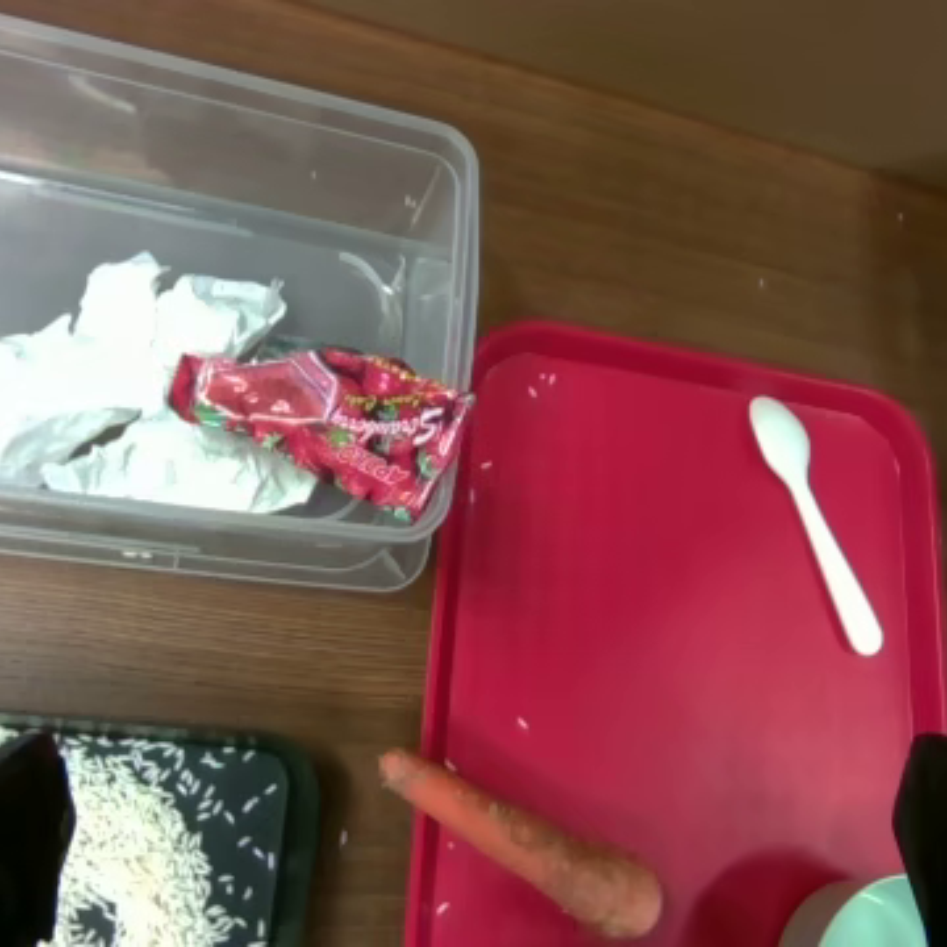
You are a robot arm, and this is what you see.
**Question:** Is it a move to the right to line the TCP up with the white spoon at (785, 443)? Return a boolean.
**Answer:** True

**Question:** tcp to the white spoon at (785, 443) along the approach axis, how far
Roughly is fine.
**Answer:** Approx. 38 centimeters.

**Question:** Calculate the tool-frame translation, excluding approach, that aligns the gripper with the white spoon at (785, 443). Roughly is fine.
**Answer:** 17 centimeters to the right, 13 centimeters down.

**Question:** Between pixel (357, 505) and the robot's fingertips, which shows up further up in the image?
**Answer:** Pixel (357, 505).

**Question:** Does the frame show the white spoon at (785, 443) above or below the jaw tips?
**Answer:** Above.

